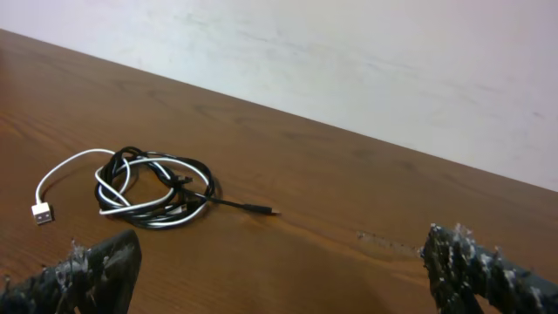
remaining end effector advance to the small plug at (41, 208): 16.6 cm.
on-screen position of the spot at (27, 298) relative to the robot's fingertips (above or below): Below.
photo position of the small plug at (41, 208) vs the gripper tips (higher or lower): Higher.
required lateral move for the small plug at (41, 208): Left.
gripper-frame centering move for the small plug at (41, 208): 24.3 cm to the left, 9.8 cm down.
